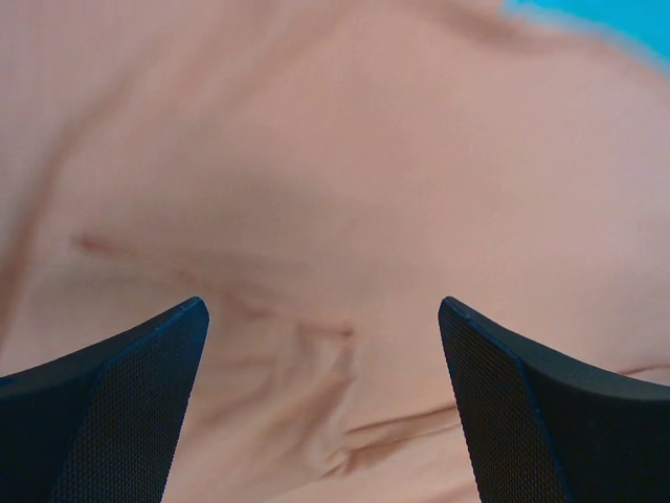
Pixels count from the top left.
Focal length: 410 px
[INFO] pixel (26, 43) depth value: 153 mm
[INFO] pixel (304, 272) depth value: 208 mm
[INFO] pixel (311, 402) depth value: 223 mm
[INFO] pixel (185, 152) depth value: 179 mm
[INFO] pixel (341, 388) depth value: 227 mm
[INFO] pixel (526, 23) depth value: 230 mm
